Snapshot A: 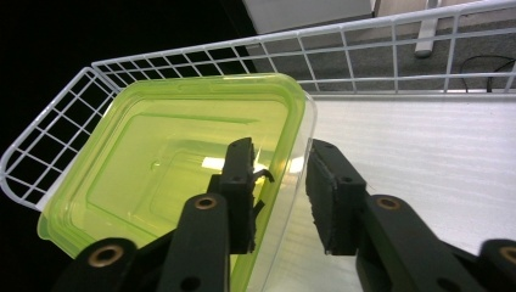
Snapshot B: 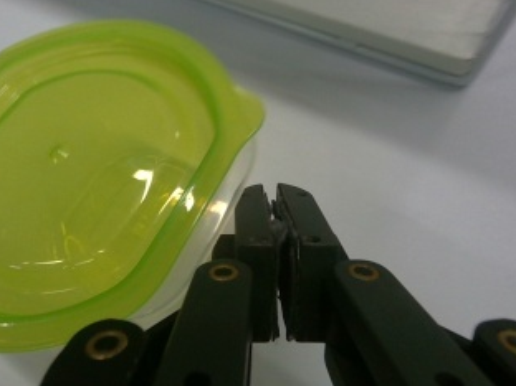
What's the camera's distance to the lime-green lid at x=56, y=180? Approx. 16.3cm.
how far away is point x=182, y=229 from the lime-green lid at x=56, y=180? Approx. 7.1cm.
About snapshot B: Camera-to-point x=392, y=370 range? Approx. 5.0cm.
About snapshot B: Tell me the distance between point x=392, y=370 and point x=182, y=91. Approx. 15.5cm.
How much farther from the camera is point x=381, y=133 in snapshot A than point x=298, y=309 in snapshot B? 7.2cm.
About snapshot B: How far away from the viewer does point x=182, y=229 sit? Approx. 14.1cm.
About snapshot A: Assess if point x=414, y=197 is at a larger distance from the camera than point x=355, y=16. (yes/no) No.
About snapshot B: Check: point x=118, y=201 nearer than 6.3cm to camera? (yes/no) No.
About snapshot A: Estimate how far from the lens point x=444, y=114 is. Approx. 13.9cm.
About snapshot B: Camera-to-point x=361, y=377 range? Approx. 6.2cm.
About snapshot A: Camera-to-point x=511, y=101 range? Approx. 12.8cm.
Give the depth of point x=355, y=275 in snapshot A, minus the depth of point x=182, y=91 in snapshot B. -5.9cm.
